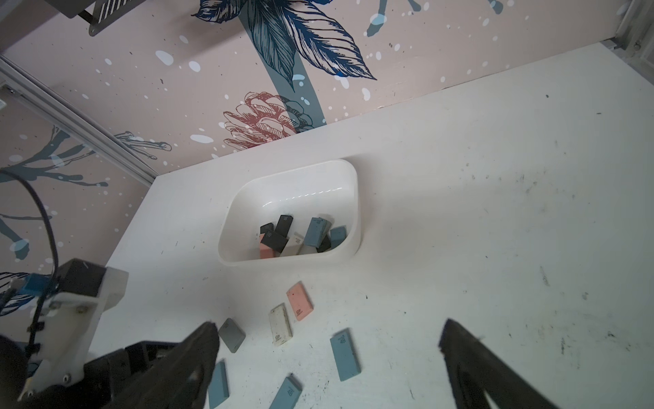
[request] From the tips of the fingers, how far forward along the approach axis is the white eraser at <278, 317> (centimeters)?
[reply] roughly 16.9 cm
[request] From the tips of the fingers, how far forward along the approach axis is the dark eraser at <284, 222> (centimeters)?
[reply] roughly 30.3 cm
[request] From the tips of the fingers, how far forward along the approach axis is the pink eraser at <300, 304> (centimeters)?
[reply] roughly 17.6 cm
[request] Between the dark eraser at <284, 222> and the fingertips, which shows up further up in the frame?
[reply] the dark eraser at <284, 222>
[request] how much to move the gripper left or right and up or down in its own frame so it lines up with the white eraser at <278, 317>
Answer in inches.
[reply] left 3.0 in, down 8.1 in
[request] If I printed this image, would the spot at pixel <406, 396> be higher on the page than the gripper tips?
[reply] no
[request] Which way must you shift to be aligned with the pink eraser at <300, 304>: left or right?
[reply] left
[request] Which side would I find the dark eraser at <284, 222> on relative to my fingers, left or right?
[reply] left
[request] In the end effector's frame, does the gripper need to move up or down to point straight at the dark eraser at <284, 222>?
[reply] down
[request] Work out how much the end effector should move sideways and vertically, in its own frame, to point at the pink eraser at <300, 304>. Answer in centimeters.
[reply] left 4.2 cm, down 18.8 cm
